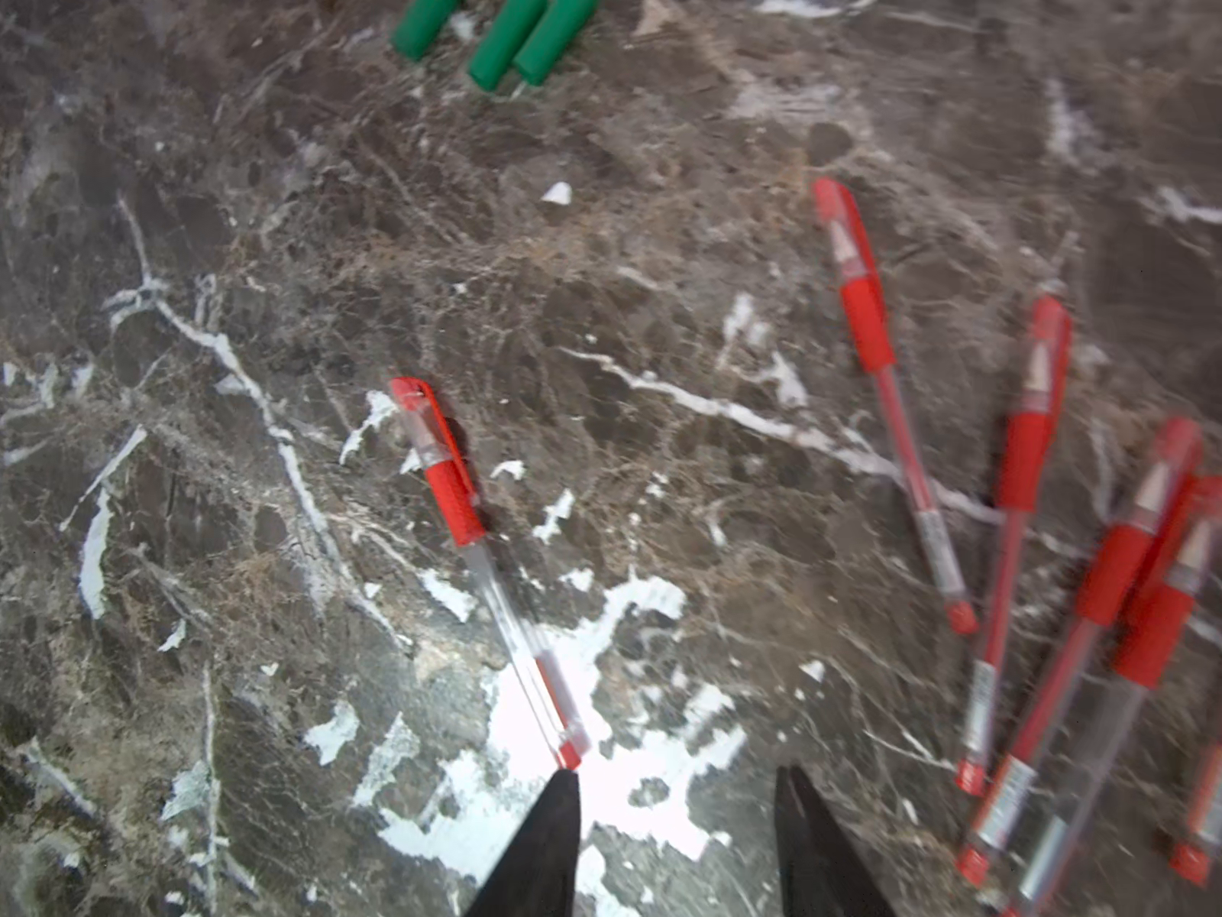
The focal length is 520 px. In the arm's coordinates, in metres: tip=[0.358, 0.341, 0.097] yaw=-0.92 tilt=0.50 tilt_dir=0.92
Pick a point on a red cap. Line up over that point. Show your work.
Red cap: pixel (838, 215)
Going straight down, the gripper lands at: (704, 615)
Gap right in the picture ≈ 0.049 m
Gap up in the picture ≈ 0.131 m
Picture right, in the arm's axes = (cos(yaw), sin(yaw)) = (cos(-0.92), sin(-0.92)) = (0.606, -0.796)
Picture up, in the arm's axes = (-sin(yaw), cos(yaw)) = (0.796, 0.606)
Move = gap right · picture right + gap up · picture up = 0.049 · (0.606, -0.796) + 0.131 · (0.796, 0.606) = (0.134, 0.040) m
Goal = tip + move = (0.358, 0.341) + (0.134, 0.040) = (0.492, 0.381) m
Length of the move = √(0.134² + 0.040²) = 0.140 m
Already lined up (within 0.02 m)? 0.140 ≥ 0.02, so no
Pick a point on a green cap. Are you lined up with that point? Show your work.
Green cap: pixel (538, 65)
Going straight down, the gripper lands at: (704, 615)
Gap right in the picture ≈ -0.063 m
Gap up in the picture ≈ 0.194 m
Picture right, in the arm's axes = (cos(yaw), sin(yaw)) = (cos(-0.92), sin(-0.92)) = (0.606, -0.796)
Picture up, in the arm's axes = (-sin(yaw), cos(yaw)) = (0.796, 0.606)
Move = gap right · picture right + gap up · picture up = -0.063 · (0.606, -0.796) + 0.194 · (0.796, 0.606) = (0.116, 0.168) m
Goal = tip + move = (0.358, 0.341) + (0.116, 0.168) = (0.474, 0.509) m
Length of the move = √(0.116² + 0.168²) = 0.204 m
Lined up (within 0.02 m)? 0.204 ≥ 0.02, so no
